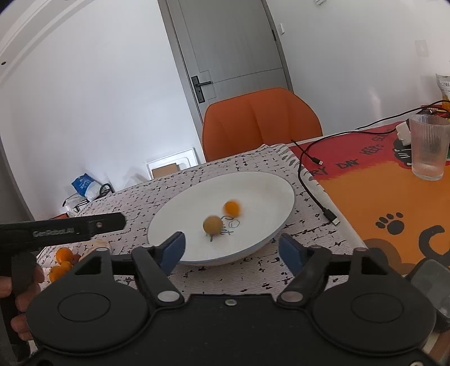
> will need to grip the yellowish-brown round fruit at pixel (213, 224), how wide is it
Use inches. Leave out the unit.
1.0
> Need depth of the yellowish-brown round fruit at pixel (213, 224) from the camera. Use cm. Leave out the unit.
28.0
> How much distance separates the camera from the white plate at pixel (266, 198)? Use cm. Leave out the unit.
30.7
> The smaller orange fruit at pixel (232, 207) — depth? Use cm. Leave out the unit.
31.0
